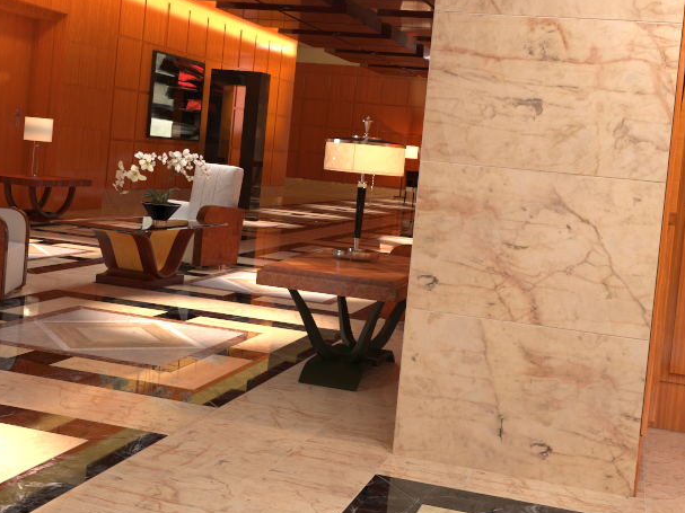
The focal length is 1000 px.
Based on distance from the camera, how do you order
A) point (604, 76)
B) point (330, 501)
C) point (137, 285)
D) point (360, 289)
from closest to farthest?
point (330, 501), point (604, 76), point (360, 289), point (137, 285)

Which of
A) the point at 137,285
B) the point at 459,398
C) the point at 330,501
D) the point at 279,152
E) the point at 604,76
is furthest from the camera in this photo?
the point at 279,152

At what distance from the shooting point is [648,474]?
165 inches

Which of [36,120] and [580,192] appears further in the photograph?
[36,120]

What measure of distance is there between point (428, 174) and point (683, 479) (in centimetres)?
163

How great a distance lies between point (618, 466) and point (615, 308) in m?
0.60

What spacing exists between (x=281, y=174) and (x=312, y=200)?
0.93 m

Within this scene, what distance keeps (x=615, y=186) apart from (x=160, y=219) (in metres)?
4.95

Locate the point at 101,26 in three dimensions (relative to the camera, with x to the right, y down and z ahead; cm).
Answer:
(-352, -335, 1435)

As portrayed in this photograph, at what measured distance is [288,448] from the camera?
4.07 meters

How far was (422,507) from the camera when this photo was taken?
354 centimetres

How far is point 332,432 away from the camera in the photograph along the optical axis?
4357 millimetres

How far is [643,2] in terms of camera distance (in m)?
3.71

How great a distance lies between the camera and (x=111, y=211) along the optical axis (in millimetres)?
14787

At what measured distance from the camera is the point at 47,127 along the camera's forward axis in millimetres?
12165

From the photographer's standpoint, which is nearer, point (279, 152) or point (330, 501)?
point (330, 501)

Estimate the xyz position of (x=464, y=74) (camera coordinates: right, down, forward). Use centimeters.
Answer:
(48, -72, 392)

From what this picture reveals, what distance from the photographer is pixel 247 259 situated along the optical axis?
10313mm

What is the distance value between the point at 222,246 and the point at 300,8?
6957 millimetres

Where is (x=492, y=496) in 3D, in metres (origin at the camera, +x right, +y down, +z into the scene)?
(0.55, 0.88, 3.73)

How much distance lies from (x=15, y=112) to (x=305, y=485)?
11132mm

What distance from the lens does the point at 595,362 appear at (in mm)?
3869

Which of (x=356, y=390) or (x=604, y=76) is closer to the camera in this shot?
(x=604, y=76)
